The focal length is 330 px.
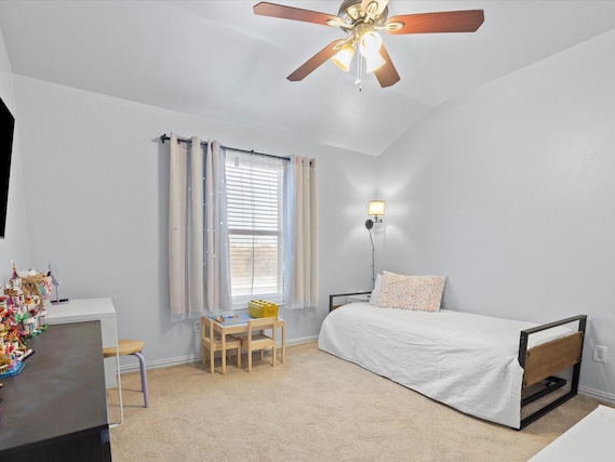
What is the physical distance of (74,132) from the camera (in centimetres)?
263

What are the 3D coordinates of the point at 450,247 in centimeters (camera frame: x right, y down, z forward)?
(153, 17, 361)

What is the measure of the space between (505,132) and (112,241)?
3.67m

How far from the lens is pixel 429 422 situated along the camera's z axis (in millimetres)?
2215

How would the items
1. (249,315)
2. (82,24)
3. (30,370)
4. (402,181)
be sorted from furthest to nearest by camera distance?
(402,181) > (249,315) > (82,24) > (30,370)

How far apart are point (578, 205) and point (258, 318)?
2859mm

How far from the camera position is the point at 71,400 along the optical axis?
90 centimetres

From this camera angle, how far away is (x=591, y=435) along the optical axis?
1.45 meters

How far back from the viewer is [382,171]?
4433mm

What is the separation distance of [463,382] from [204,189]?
2.64 m

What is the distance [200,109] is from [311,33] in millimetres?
1247

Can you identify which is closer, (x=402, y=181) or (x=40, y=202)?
(x=40, y=202)

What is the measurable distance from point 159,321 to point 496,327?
290 cm

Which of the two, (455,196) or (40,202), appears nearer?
(40,202)

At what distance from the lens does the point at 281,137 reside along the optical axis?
3.69 metres

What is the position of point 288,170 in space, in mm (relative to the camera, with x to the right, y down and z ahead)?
(-217, -666, 3657)

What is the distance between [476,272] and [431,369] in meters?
1.27

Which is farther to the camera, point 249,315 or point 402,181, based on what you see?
point 402,181

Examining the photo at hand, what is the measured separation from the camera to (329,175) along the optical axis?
406 cm

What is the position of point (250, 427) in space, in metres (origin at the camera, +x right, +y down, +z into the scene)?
(-0.36, 1.24, 2.09)

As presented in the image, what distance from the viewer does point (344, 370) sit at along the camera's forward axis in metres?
3.06

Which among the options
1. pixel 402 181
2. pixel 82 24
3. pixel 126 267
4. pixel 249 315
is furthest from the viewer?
pixel 402 181

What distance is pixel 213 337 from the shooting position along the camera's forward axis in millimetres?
2917
